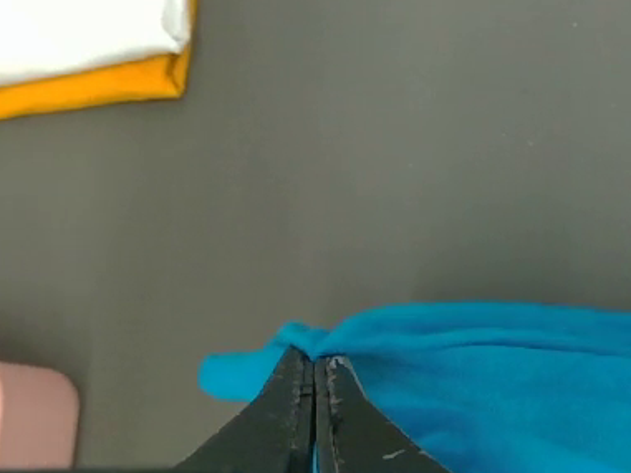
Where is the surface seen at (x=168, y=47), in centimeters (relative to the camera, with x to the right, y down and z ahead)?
(-8.4, -10.8, 37.5)

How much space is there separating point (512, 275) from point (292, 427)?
0.268 meters

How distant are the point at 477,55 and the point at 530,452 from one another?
0.708 feet

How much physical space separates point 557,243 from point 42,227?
1.020ft

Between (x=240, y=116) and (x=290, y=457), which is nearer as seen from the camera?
(x=290, y=457)

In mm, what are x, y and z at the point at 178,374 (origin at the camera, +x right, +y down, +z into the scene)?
(-80, 80, 370)

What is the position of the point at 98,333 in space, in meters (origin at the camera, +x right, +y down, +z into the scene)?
(-0.132, 0.059, 0.388)

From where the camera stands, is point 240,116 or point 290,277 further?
point 240,116

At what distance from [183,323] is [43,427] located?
9.4 centimetres

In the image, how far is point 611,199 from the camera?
0.335 m

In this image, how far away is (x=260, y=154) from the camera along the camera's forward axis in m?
0.388

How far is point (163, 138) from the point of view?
40.6cm

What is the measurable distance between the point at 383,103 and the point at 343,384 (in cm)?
28.5

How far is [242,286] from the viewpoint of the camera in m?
0.373

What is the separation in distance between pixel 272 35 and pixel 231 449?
1.160ft

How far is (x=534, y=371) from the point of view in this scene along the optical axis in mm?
294

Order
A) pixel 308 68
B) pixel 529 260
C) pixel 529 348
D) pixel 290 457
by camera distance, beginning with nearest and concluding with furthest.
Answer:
pixel 290 457 < pixel 529 348 < pixel 529 260 < pixel 308 68

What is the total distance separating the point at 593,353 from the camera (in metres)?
0.296

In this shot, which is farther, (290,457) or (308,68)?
(308,68)

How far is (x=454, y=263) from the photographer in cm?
34.7

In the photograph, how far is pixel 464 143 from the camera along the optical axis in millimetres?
360

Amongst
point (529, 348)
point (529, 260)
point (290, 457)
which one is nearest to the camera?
point (290, 457)

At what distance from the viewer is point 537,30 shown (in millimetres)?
364
